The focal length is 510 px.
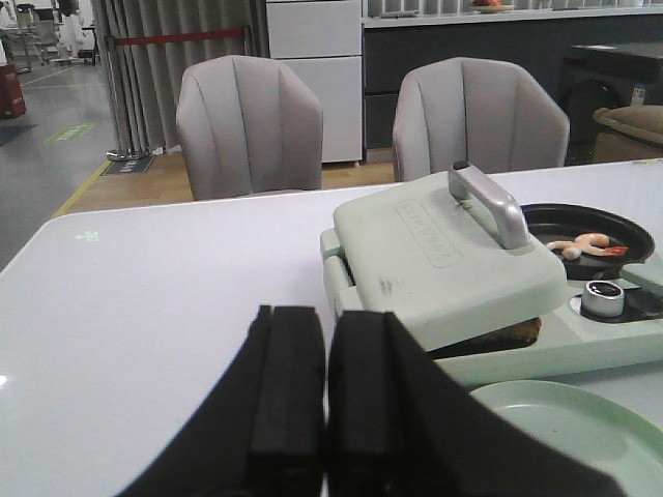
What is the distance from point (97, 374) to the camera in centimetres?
50.7

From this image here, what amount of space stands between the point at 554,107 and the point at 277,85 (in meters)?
0.878

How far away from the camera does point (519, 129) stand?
1.409 meters

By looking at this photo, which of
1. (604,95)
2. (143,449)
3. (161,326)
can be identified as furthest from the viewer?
(604,95)

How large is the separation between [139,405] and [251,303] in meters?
0.180

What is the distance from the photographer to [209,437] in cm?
7.0

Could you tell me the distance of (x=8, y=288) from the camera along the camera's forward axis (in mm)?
668

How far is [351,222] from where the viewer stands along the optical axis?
56.2 centimetres

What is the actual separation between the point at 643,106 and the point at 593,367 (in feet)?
5.501

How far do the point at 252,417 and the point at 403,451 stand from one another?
0.077 ft

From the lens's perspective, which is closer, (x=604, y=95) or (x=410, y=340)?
(x=410, y=340)

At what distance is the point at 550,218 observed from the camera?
25.37 inches

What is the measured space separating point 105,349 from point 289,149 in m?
1.292

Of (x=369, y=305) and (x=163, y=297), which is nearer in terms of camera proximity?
(x=369, y=305)

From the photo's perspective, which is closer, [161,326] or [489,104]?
[161,326]

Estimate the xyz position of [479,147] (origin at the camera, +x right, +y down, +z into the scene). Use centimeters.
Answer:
(41.9, -22.3, 145.6)

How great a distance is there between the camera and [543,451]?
0.217 ft

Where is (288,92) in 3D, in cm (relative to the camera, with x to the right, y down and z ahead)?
(-14.8, -44.8, 171.7)

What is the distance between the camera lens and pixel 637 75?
1.916 metres

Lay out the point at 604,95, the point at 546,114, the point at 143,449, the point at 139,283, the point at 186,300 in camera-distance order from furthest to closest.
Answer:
the point at 604,95
the point at 546,114
the point at 139,283
the point at 186,300
the point at 143,449

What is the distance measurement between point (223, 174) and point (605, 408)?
58.25 inches

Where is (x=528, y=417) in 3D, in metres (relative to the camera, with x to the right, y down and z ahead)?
(0.162, 0.159, 0.422)

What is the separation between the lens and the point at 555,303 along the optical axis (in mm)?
408
